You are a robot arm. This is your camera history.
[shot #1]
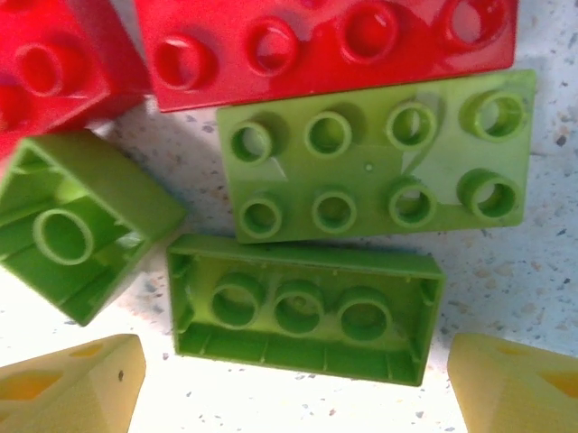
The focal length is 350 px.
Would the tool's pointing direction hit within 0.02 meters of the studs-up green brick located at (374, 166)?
no

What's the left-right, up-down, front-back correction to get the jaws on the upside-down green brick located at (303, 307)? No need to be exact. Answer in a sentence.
Using the gripper's own axes, the move from the fingertips to the upside-down green brick located at (303, 307) is 0.00 meters right, 0.01 meters up and 0.00 meters forward.

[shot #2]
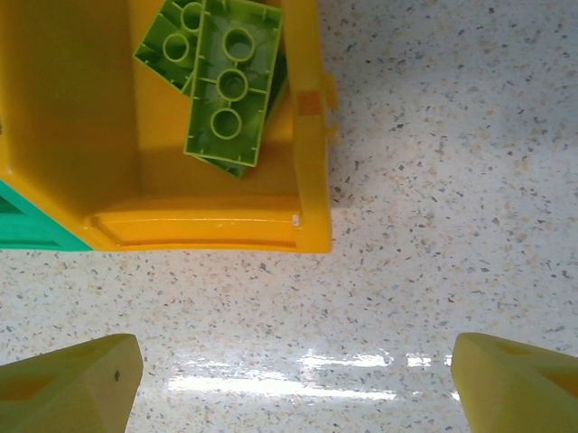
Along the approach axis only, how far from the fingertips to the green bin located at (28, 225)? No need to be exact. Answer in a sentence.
The remaining forward travel before the fingers are even with the green bin located at (28, 225) is 0.08 meters.

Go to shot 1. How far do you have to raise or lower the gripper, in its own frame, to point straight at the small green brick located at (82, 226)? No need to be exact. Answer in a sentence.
In gripper coordinates, the vertical delta from the gripper's pointing axis to the small green brick located at (82, 226) is 0.04 meters up.

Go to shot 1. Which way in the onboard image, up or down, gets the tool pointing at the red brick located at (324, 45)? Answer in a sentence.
The gripper, to aim squarely at the red brick located at (324, 45), must move in the image up.

